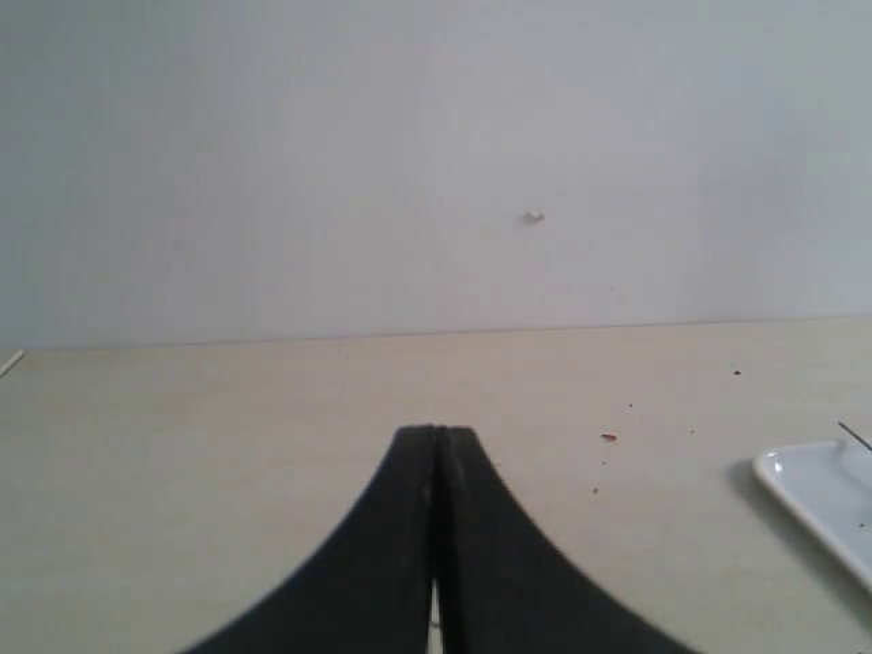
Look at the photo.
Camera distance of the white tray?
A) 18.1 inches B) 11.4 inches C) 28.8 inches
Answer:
A
